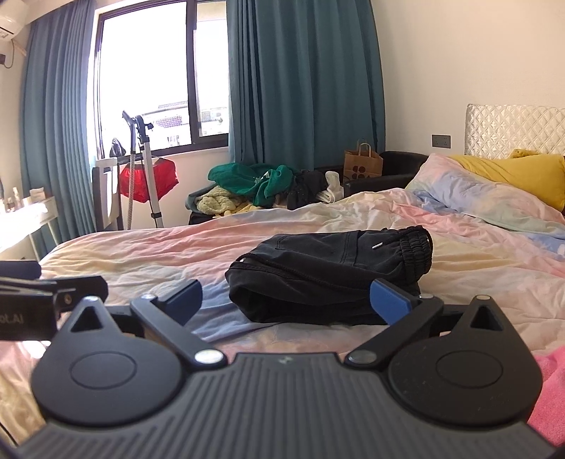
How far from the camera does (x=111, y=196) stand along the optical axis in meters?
1.201

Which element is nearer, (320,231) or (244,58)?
(320,231)

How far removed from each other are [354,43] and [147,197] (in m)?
1.969

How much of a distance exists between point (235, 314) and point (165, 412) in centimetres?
41.1

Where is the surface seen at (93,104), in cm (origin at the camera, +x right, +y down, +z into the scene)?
(-152.0, -89.2, 149.3)

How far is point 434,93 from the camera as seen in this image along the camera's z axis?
1.424 metres

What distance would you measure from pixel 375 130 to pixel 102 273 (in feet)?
7.062

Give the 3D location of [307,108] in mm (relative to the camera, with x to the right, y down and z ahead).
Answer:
(143, -818, 1832)

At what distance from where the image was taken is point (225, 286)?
516 millimetres

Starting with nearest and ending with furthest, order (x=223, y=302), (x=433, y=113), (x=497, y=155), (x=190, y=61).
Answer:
(x=223, y=302)
(x=497, y=155)
(x=433, y=113)
(x=190, y=61)

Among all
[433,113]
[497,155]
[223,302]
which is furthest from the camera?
[433,113]

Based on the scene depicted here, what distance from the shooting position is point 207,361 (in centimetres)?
5.5

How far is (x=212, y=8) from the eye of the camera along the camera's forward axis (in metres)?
1.628

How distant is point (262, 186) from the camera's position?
5.222 feet

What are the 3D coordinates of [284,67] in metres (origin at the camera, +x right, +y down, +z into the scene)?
(-0.027, -1.121, 1.730)

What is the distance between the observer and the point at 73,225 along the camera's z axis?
1578 mm

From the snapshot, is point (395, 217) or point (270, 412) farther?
point (395, 217)

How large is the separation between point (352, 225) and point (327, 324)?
1.454 ft

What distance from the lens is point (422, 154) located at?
1673 mm

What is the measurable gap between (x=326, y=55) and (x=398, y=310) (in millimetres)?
2171

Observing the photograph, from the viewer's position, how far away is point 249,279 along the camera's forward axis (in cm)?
40.3

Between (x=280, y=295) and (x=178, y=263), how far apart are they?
0.351 m
